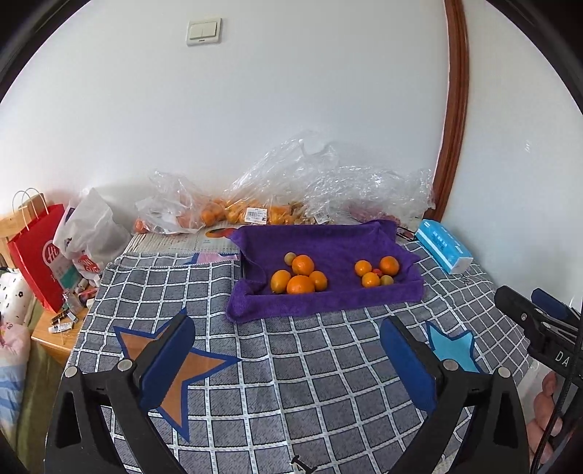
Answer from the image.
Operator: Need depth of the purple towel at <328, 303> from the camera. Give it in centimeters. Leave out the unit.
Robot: 33.1
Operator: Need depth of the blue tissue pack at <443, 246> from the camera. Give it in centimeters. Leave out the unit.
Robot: 44.6
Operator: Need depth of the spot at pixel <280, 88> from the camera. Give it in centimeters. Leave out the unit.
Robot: 45.5
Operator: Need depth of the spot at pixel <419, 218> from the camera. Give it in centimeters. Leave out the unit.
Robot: 69.2
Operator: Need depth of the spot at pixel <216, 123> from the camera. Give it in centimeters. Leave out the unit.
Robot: 48.0
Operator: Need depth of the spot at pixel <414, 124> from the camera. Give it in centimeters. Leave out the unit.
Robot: 54.5
